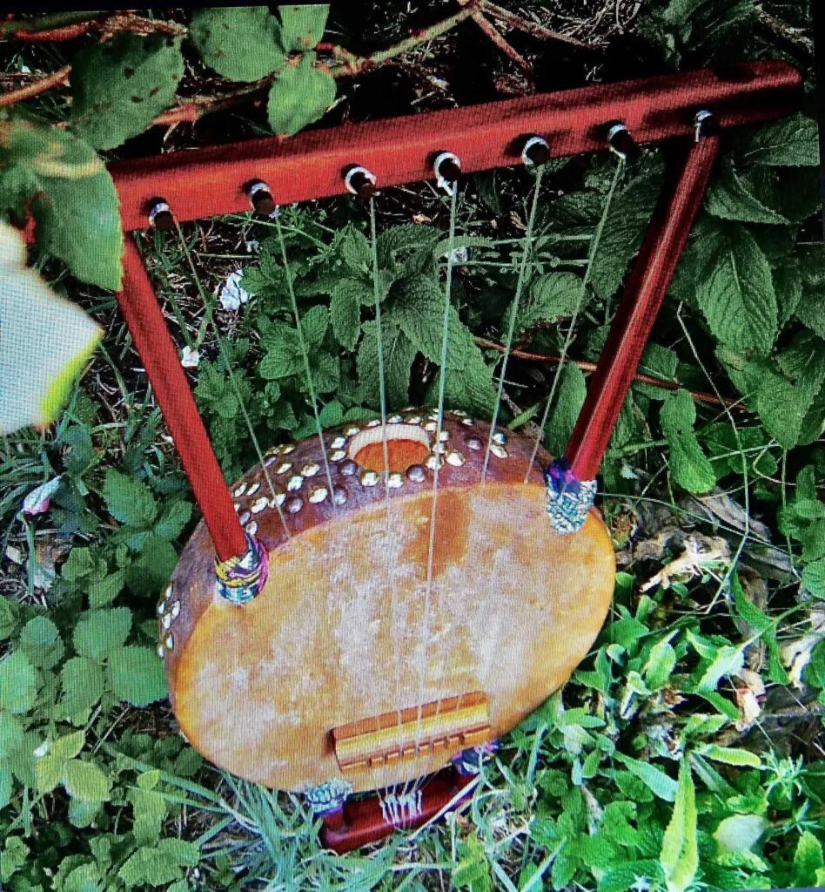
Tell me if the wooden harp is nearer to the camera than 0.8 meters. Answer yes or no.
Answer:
no
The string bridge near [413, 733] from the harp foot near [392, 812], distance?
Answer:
about 0.068 meters
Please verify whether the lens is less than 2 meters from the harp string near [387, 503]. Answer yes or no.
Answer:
yes
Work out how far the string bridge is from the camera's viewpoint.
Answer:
about 1.122 meters
